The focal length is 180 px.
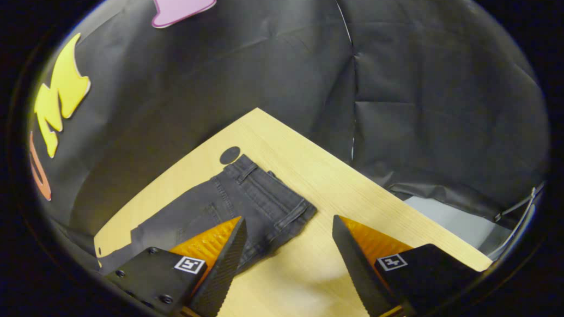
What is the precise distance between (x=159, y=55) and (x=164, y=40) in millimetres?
45

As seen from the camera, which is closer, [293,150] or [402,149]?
[293,150]

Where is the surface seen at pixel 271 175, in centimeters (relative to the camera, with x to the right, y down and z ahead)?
(-1.6, 3.0, 26.2)

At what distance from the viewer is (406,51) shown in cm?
33.2

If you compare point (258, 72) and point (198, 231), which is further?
point (258, 72)

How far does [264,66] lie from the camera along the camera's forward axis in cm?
39.7

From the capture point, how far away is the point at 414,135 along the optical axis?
21.85 inches

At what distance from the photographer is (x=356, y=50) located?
0.447 metres

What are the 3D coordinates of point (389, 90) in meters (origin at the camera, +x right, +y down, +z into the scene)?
(0.381, -0.269, 0.492)

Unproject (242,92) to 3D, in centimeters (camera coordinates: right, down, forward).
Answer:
(-10.5, -19.6, 42.2)

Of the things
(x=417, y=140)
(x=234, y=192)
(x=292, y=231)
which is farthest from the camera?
(x=417, y=140)

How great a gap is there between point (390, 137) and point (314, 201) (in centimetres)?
60.6

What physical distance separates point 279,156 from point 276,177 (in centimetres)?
4.8

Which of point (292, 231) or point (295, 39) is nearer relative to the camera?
point (292, 231)

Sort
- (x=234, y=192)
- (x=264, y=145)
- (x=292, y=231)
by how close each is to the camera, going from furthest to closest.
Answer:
(x=264, y=145) > (x=234, y=192) > (x=292, y=231)

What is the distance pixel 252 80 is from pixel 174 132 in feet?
0.849

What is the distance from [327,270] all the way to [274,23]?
0.568 m

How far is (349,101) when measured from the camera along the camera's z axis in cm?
59.9

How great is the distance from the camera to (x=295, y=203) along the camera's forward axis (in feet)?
0.699

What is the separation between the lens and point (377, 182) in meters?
0.833

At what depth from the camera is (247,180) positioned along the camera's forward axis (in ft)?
0.880

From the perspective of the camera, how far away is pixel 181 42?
260mm

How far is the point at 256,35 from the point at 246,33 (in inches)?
1.12
